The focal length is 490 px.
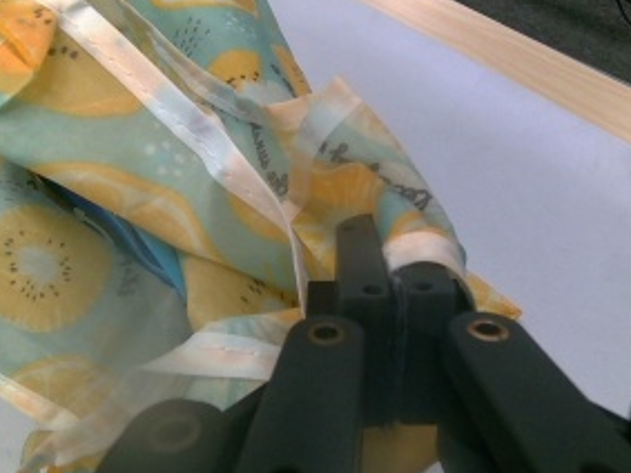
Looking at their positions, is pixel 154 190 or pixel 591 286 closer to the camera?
pixel 154 190

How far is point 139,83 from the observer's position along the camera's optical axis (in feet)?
0.486

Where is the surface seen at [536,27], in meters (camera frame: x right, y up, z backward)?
(0.609, 0.575, -1.292)

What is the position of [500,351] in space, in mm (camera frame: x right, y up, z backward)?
(26, -16, -67)

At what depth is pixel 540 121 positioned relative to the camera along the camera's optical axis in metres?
0.383

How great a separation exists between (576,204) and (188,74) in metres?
0.303

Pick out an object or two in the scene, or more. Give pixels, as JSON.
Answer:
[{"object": "bag", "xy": [83, 215]}]

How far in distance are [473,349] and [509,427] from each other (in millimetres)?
16

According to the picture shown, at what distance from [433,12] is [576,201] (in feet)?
0.757

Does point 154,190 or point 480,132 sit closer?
point 154,190

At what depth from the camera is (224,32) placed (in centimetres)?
16.8

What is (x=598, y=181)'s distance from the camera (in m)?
0.354

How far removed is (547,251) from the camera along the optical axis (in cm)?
33.9

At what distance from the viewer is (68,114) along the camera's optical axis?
0.488 ft

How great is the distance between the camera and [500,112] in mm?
392

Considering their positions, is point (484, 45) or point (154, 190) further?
point (484, 45)

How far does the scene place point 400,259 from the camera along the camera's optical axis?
96 millimetres

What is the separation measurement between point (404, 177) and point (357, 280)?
63mm
